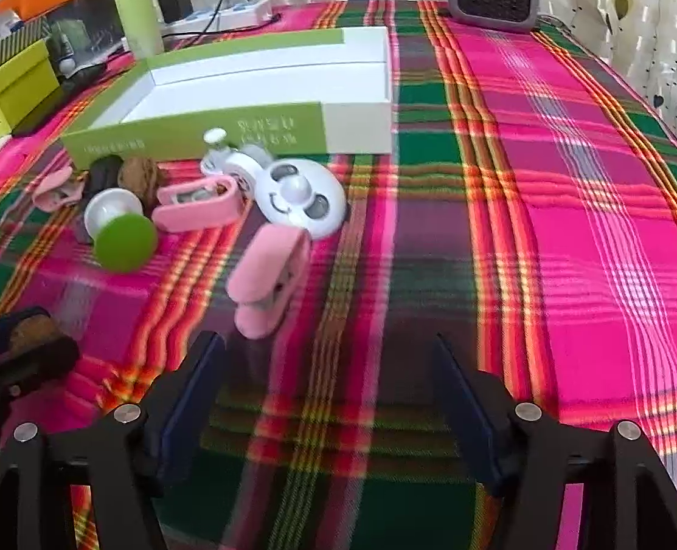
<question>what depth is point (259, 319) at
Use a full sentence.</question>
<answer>Point (259, 319) appears at a camera distance of 13.9 cm.</answer>
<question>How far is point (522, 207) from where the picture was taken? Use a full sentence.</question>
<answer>In this image, the depth of point (522, 207) is roughly 17.1 cm.</answer>
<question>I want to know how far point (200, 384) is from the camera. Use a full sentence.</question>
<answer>Point (200, 384) appears at a camera distance of 9.1 cm.</answer>
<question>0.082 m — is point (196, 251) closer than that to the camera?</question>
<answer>No</answer>
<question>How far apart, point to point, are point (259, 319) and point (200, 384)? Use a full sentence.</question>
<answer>The straight-line distance between point (259, 319) and point (200, 384) is 5.0 cm.</answer>
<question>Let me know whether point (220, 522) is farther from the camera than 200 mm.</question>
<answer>No</answer>
